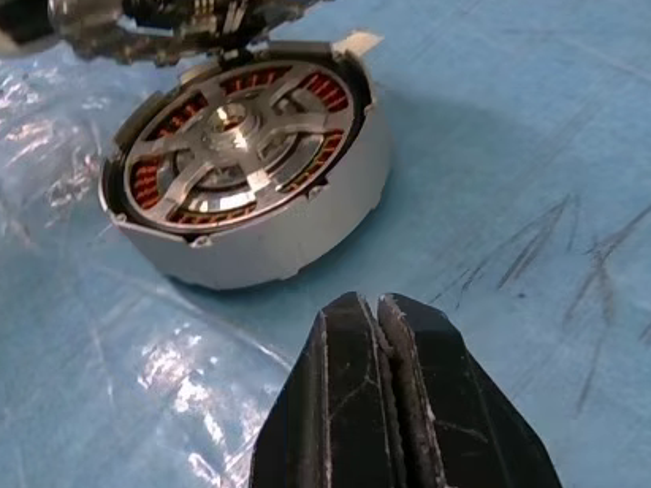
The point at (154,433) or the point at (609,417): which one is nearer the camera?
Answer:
The point at (609,417)
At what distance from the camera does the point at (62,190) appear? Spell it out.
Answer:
Twenty-seven centimetres
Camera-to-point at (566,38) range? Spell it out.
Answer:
Twenty-three centimetres
